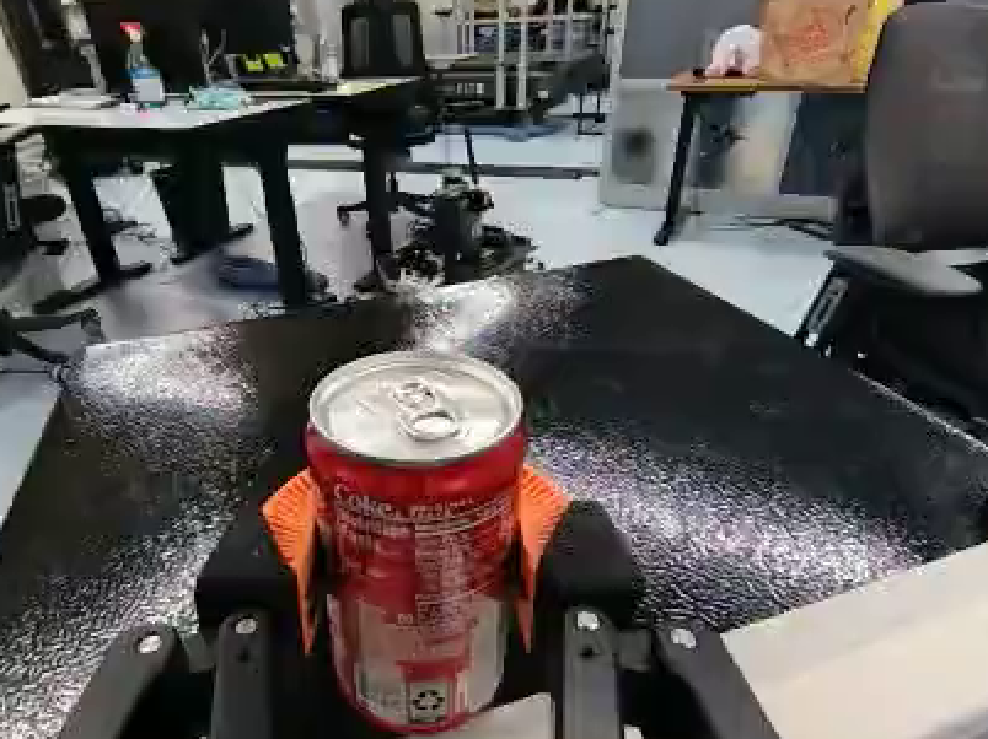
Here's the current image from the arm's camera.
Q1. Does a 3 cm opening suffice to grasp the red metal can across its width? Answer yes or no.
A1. No

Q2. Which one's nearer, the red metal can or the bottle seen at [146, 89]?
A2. The red metal can

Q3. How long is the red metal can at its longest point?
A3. 11.2 cm

